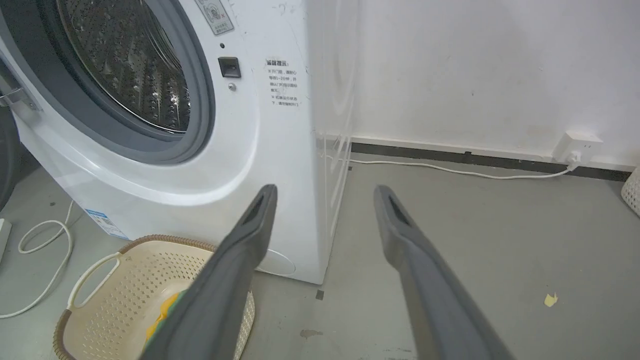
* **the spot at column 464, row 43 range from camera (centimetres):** 61
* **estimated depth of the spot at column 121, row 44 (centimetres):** 43
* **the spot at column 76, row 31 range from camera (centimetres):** 40
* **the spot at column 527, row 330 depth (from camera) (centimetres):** 51
